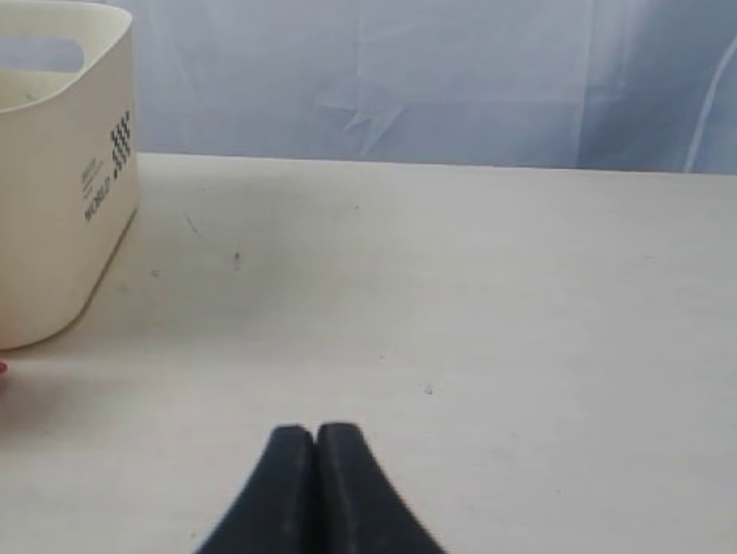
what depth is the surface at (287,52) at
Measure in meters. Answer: 0.753 m
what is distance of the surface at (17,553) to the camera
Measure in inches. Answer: 12.4 in
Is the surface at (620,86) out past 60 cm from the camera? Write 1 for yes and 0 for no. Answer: 1
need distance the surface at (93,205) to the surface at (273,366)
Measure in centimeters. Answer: 14.8 cm
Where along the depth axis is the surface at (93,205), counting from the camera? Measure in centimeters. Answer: 45.4 cm
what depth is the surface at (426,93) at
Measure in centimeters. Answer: 76.5 cm
